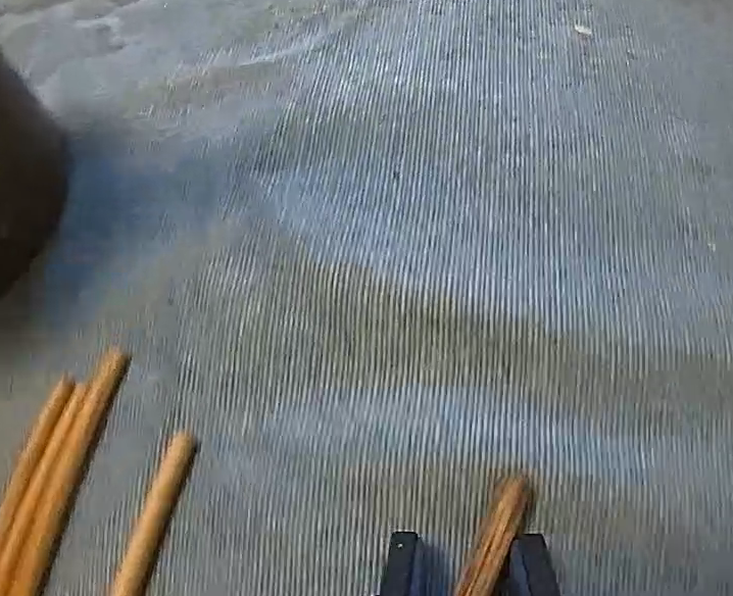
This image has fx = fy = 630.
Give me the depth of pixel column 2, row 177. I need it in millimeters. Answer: 151 mm
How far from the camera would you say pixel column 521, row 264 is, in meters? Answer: 0.143 m
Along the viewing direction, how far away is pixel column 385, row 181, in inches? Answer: 6.3 in
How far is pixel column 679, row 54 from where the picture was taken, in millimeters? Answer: 166 mm
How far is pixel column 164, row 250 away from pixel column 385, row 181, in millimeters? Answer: 61 mm
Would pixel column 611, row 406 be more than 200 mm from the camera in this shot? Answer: No
